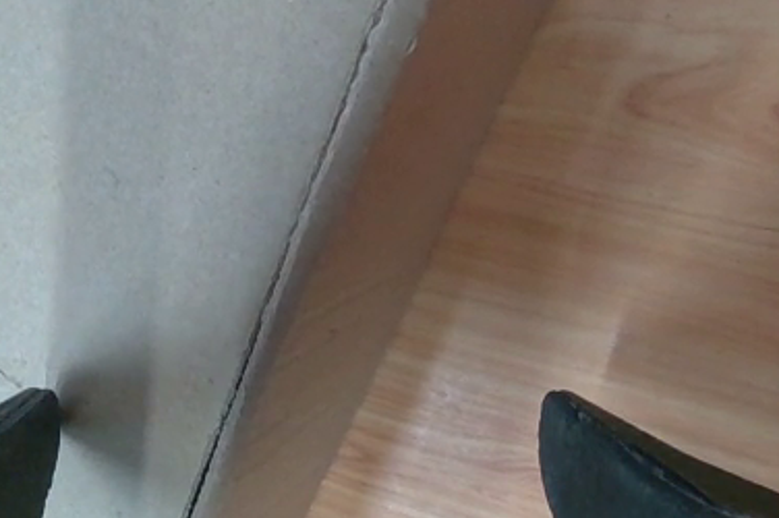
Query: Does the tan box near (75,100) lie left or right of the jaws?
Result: Looks like left.
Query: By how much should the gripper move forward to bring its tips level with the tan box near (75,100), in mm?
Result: That'd be 29 mm.
